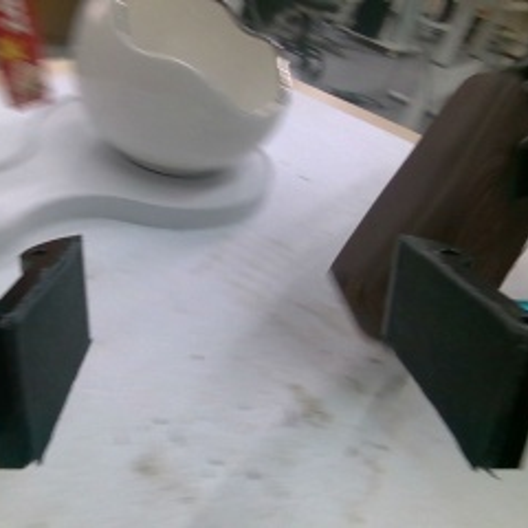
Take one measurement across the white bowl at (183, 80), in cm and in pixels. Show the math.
Actual span ≈ 12.9 cm
Opposite edges: (80, 88), (289, 88)
Span in pixels = 289 - 80 = 209 px
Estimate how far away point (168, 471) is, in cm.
16.6
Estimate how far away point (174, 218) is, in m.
0.28
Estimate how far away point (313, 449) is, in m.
0.19
